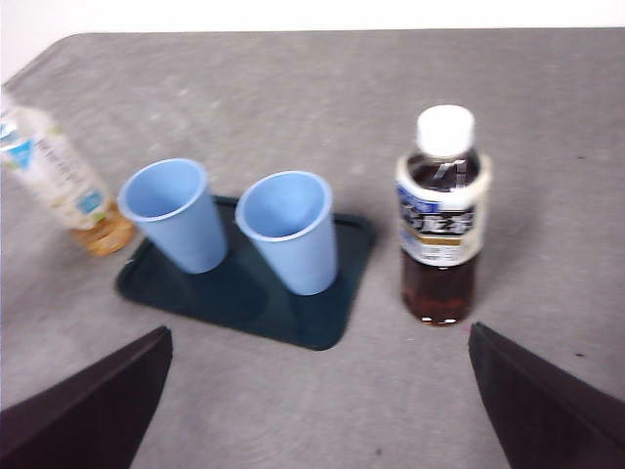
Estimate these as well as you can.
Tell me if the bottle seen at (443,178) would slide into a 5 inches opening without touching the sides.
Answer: Yes
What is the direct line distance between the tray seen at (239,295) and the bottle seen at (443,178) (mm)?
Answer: I'd say 260 millimetres.
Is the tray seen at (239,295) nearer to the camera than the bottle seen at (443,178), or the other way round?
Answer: The nearer one is the bottle.
